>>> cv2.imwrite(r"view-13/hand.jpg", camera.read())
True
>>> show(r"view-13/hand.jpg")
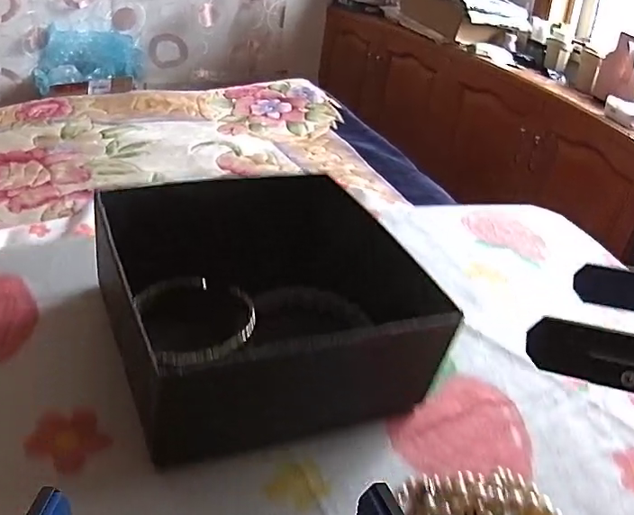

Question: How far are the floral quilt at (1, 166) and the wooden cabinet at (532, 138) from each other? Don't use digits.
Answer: one hundred thirty-five centimetres

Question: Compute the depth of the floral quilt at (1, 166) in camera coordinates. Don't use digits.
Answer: ninety-eight centimetres

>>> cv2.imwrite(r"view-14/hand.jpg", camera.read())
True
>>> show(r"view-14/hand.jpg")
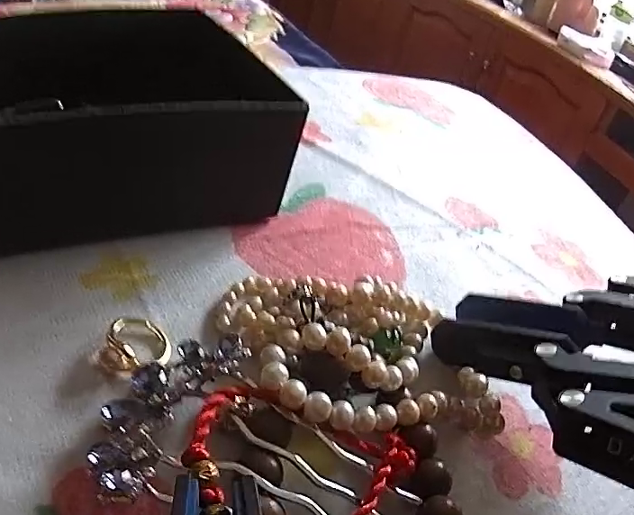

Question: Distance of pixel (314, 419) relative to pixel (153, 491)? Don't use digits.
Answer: five centimetres

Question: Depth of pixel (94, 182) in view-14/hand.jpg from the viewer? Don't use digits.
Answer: eighteen centimetres

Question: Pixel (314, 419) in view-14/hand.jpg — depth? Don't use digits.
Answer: fifteen centimetres

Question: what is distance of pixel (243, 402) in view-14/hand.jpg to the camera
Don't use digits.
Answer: fifteen centimetres

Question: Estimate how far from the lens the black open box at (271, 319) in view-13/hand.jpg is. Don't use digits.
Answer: twenty-seven centimetres

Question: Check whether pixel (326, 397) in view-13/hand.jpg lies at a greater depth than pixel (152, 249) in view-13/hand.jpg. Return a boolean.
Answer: false

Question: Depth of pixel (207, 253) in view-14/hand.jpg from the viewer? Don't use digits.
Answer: twenty-one centimetres

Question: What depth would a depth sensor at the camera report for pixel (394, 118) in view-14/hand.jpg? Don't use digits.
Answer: thirty-seven centimetres

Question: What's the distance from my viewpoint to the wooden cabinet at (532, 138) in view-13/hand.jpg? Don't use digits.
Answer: one hundred forty-nine centimetres

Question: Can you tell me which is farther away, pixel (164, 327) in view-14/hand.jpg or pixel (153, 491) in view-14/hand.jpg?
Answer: pixel (164, 327) in view-14/hand.jpg

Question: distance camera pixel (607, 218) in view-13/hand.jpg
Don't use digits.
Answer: one hundred thirty-one centimetres

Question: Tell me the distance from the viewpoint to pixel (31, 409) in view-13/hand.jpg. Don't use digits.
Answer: twenty centimetres

